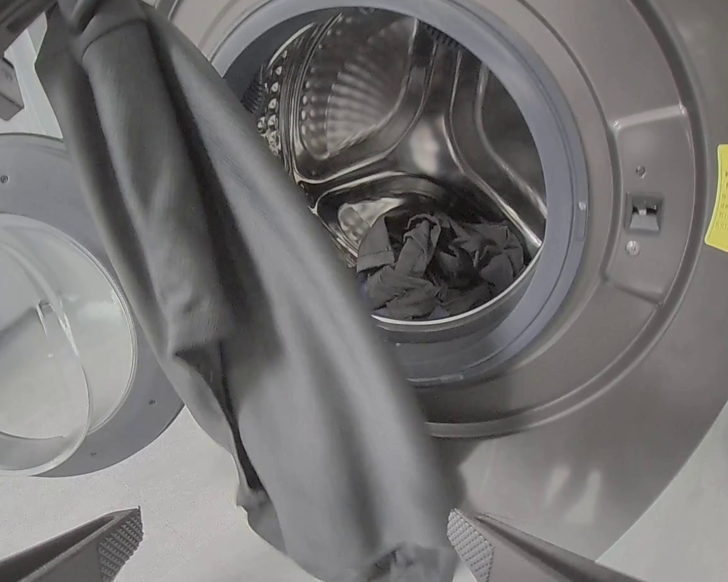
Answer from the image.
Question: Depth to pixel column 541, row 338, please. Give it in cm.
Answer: ~22.3 cm.

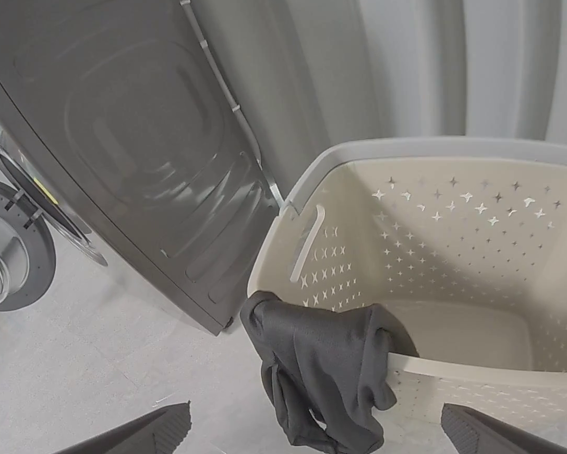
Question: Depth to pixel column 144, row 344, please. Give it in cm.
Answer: ~71.7 cm.

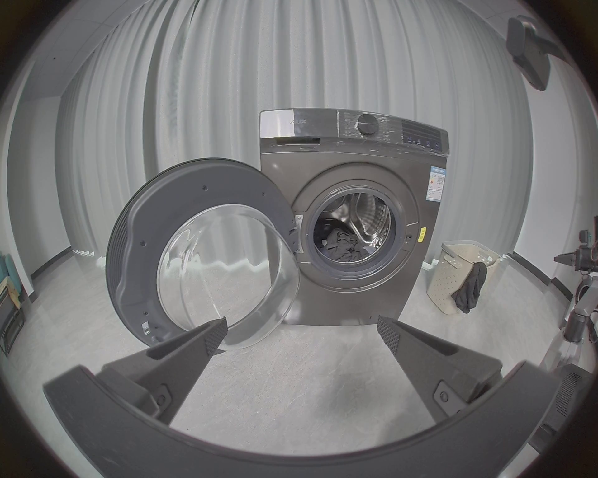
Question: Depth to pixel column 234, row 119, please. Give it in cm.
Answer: ~78.5 cm.

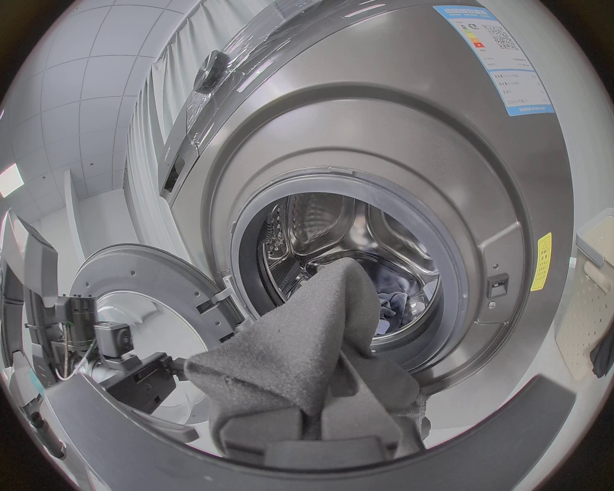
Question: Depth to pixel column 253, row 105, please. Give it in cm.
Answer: ~13.1 cm.

